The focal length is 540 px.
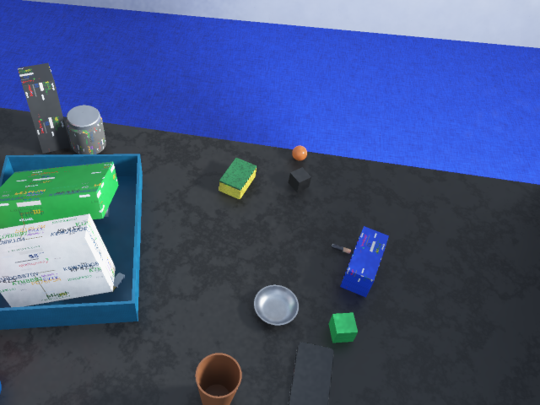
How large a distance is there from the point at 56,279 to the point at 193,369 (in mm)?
315

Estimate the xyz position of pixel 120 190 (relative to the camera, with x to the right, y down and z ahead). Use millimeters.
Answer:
(-361, -30, 1294)

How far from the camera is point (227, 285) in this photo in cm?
116.4

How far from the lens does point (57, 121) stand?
1.29m

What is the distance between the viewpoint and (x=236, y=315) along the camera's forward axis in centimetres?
112.1

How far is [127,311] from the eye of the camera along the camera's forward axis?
1.05m

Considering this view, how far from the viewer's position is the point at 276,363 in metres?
1.06

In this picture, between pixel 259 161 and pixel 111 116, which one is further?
pixel 111 116

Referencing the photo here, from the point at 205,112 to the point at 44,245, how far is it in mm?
1999

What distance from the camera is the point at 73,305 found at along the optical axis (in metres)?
1.01

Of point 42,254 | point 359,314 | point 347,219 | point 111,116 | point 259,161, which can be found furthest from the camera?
point 111,116

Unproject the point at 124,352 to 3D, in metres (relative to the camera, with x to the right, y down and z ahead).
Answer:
(-0.283, 0.292, 1.045)

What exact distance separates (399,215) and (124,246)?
26.38 inches

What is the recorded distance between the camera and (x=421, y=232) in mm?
1320

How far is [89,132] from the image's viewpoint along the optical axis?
1294mm

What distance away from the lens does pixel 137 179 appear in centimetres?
122.9

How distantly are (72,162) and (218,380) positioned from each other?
0.62m

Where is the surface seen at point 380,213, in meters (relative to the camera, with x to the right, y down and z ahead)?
(0.278, 0.029, 1.344)

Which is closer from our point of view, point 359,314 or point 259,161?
point 359,314

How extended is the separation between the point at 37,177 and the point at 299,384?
685 mm

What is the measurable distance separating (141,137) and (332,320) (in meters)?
0.70

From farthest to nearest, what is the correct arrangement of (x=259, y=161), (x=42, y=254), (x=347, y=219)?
(x=259, y=161) → (x=347, y=219) → (x=42, y=254)

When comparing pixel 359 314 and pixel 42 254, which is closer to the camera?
pixel 42 254
